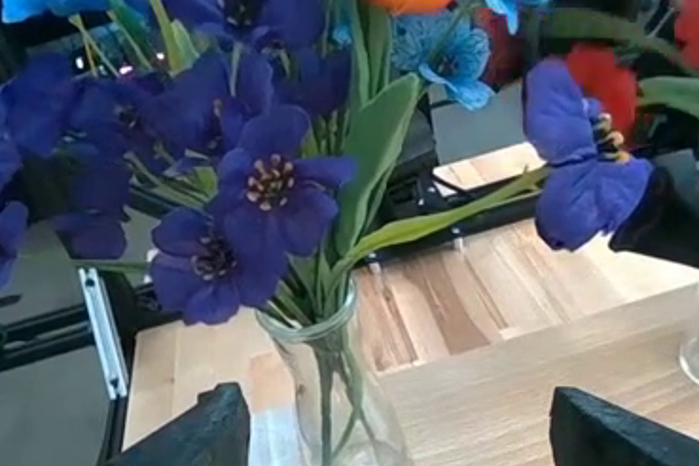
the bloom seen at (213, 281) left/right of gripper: left
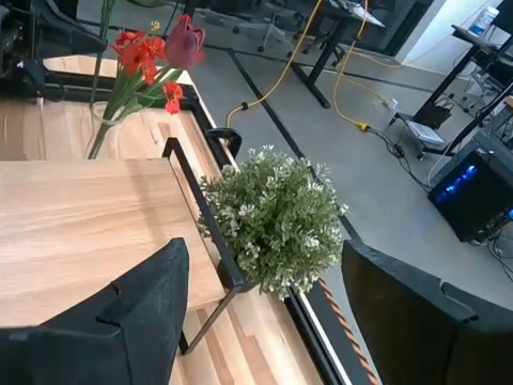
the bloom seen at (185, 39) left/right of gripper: left
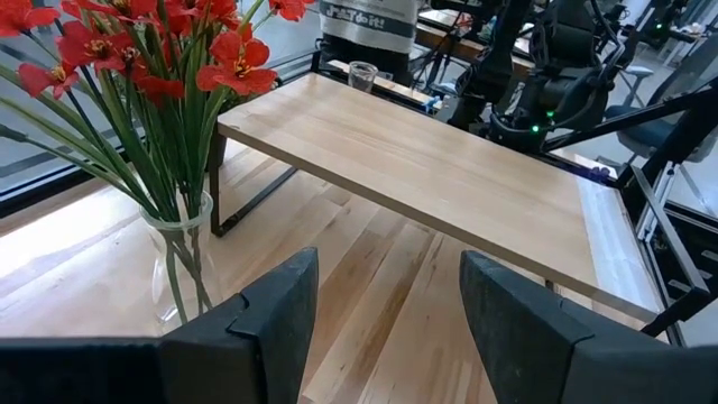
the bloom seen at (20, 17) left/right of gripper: left
